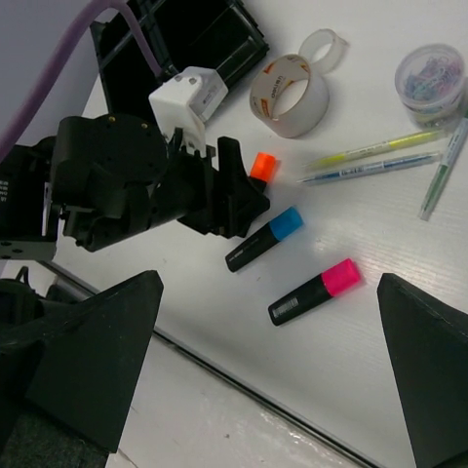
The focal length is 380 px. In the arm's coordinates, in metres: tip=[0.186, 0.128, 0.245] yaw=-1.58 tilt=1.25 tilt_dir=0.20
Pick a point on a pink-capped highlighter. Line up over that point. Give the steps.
Pink-capped highlighter: pixel (331, 283)
Where the gripper would land: (419, 322)
Offset right in the picture ~ -0.075 m
Offset up in the picture ~ 0.040 m
Picture right, in the arm's axes = (cos(yaw), sin(yaw)) = (cos(-1.58), sin(-1.58)) = (-0.009, -1.000)
Picture up, in the arm's axes = (-sin(yaw), cos(yaw)) = (1.000, -0.009)
Move = offset right * picture right + offset up * picture up = -0.075 * (-0.009, -1.000) + 0.040 * (1.000, -0.009) = (0.041, 0.075) m
Goal = tip + move = (0.186, 0.128) + (0.041, 0.075) = (0.227, 0.203) m
Length of the move = sqrt(0.041**2 + 0.075**2) = 0.085 m
Lined up already (within 0.02 m)? 0.085 >= 0.02, so no
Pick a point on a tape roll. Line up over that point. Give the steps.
Tape roll: pixel (290, 68)
Where the gripper would land: (419, 322)
Offset right in the picture ~ -0.111 m
Offset up in the picture ~ 0.301 m
Picture right, in the arm's axes = (cos(yaw), sin(yaw)) = (cos(-1.58), sin(-1.58)) = (-0.009, -1.000)
Picture up, in the arm's axes = (-sin(yaw), cos(yaw)) = (1.000, -0.009)
Move = offset right * picture right + offset up * picture up = -0.111 * (-0.009, -1.000) + 0.301 * (1.000, -0.009) = (0.302, 0.108) m
Goal = tip + move = (0.186, 0.128) + (0.302, 0.108) = (0.488, 0.236) m
Length of the move = sqrt(0.302**2 + 0.108**2) = 0.321 m
Lined up already (within 0.02 m)? 0.321 >= 0.02, so no
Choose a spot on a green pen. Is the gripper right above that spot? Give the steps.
Green pen: pixel (435, 189)
Where the gripper would land: (419, 322)
Offset right in the picture ~ 0.029 m
Offset up in the picture ~ 0.118 m
Picture right, in the arm's axes = (cos(yaw), sin(yaw)) = (cos(-1.58), sin(-1.58)) = (-0.009, -1.000)
Picture up, in the arm's axes = (-sin(yaw), cos(yaw)) = (1.000, -0.009)
Move = offset right * picture right + offset up * picture up = 0.029 * (-0.009, -1.000) + 0.118 * (1.000, -0.009) = (0.118, -0.030) m
Goal = tip + move = (0.186, 0.128) + (0.118, -0.030) = (0.304, 0.098) m
Length of the move = sqrt(0.118**2 + (-0.030)**2) = 0.122 m
Lined up (within 0.02 m)? 0.122 >= 0.02, so no
